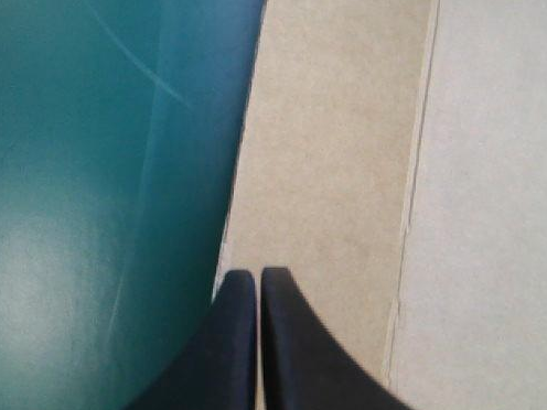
What's the distance from my viewpoint to pixel 225,293? In millimetres, please. 104 mm from the camera.
Say the depth of pixel 59,50. In millimetres, please. The depth is 240 mm.
Is pixel 238,377 at a shallower depth than pixel 231,54? Write 1 for yes and 0 for no. 1
Tell me how far into the scene pixel 125,117 sits, measured from the camera. In millimetres, please. Roughly 243 mm.
Let me check the distance from pixel 238,377 to pixel 59,50. In millimetres, please. Straight line: 208 mm.
How far away does pixel 124,111 sit from the point where this was shot? In millimetres, please. Looks like 243 mm.
Kindly provide the distance between pixel 451,123 and pixel 225,293. In millimetres, please. Close to 190 mm.
